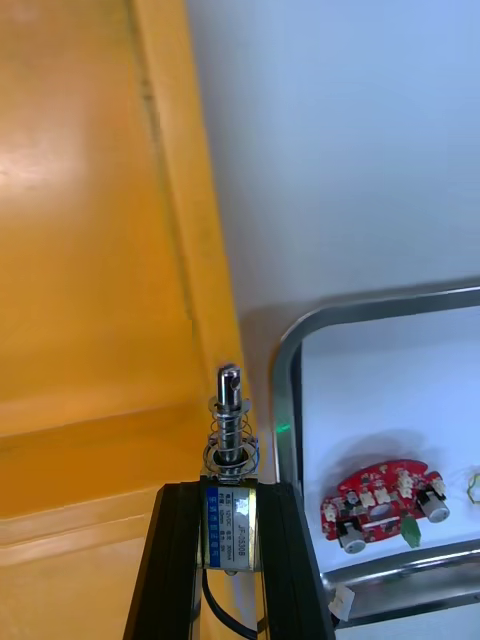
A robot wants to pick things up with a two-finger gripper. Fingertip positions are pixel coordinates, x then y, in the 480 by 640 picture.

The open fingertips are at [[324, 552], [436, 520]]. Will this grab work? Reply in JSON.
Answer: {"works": true}

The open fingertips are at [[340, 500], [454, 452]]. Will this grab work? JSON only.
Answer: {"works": false, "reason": "slips"}

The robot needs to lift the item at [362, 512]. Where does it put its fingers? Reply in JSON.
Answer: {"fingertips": [[335, 543], [368, 445]]}

